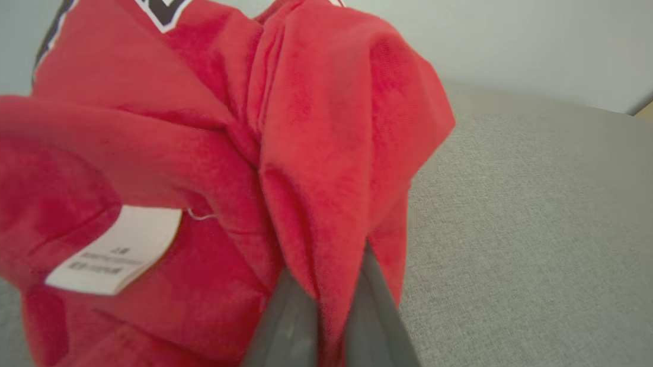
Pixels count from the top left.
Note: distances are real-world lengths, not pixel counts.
The point at 422,315 lies at a distance from the point at 529,29 of about 50.2 cm.
The depth at the point at 556,58 is 46.8 cm.
From the viewpoint of this photo, the point at 529,29 is 43.0 cm away.
The point at 549,57 has a depth from the camera of 46.7 cm.
